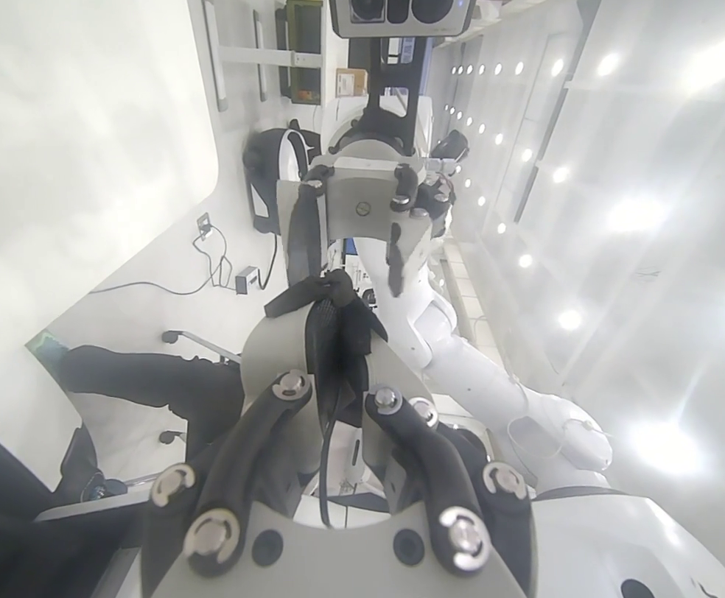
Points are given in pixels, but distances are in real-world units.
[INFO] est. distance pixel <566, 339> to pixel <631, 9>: 3.9 meters
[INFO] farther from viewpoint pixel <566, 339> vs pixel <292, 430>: Pixel <566, 339>
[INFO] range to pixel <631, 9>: 4.1 meters
